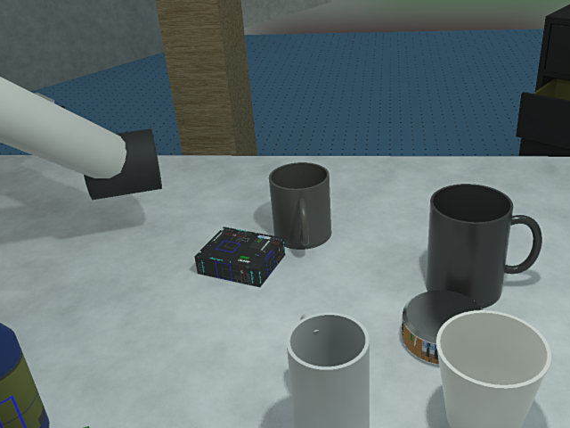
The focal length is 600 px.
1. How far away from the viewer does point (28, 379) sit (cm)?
53.5
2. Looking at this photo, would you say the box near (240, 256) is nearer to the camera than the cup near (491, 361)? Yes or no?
No.
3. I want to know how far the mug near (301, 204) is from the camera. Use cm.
73.6
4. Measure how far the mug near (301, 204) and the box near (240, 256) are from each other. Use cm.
9.7
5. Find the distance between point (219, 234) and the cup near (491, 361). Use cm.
38.0
